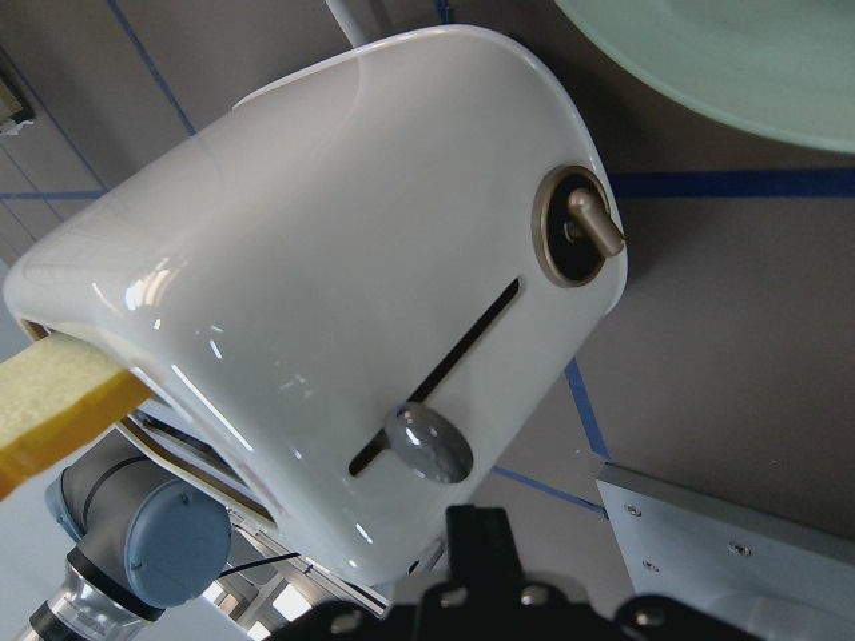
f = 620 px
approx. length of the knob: 3.8 cm
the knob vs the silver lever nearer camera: The silver lever
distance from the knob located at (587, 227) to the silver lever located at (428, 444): 9.0 cm
